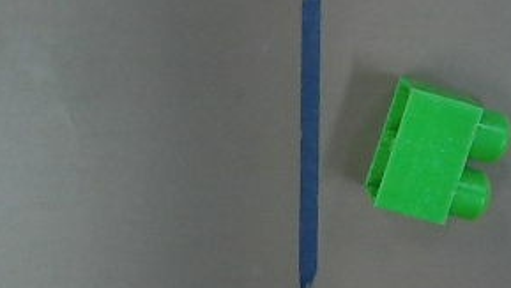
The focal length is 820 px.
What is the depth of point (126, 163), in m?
0.44
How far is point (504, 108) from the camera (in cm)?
43.2
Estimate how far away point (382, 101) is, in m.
0.43
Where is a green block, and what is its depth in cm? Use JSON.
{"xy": [419, 179], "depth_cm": 40.5}
